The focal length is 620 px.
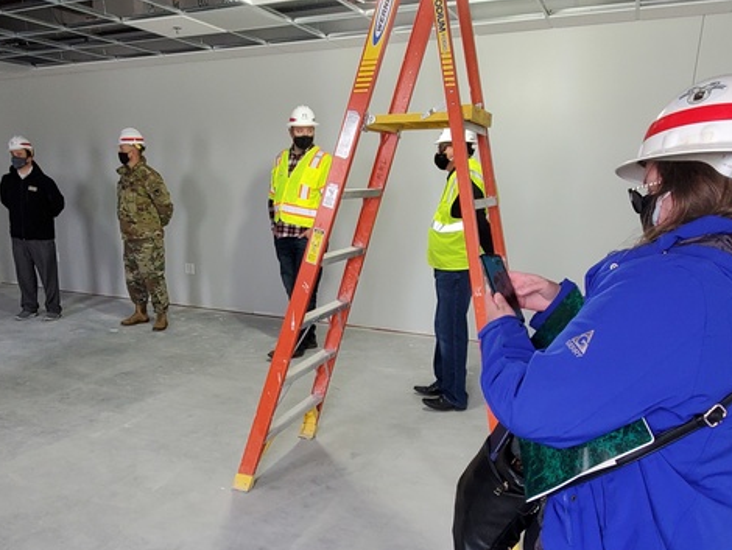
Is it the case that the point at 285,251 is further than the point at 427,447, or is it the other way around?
the point at 285,251

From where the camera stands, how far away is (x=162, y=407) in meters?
3.62

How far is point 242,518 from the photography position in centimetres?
244

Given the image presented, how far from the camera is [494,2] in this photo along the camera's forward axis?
4.61 metres

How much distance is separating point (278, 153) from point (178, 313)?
1.84m

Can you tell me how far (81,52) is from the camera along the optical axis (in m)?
5.91

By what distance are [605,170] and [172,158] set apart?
155 inches

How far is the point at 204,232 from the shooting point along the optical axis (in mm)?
6247

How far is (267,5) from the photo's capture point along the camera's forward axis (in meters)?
4.40

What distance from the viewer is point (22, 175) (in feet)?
18.4

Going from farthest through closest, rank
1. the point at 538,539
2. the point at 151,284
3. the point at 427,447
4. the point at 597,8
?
the point at 151,284
the point at 597,8
the point at 427,447
the point at 538,539

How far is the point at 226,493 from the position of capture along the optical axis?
264cm

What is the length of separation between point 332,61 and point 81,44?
222cm

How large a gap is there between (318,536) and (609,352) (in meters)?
1.82

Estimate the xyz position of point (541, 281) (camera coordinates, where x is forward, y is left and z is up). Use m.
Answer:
(1.23, -0.33, -0.02)

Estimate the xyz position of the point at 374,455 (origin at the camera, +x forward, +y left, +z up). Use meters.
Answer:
(3.08, -0.03, -0.94)

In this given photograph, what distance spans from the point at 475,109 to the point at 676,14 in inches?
117

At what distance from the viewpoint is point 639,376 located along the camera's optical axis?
855 millimetres

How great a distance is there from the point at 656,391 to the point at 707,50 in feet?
15.0

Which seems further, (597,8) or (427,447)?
(597,8)

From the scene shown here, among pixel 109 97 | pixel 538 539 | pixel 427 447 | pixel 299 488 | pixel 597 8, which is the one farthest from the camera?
pixel 109 97

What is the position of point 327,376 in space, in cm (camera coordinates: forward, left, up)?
(320, 21, -55)

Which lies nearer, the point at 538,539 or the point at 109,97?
the point at 538,539
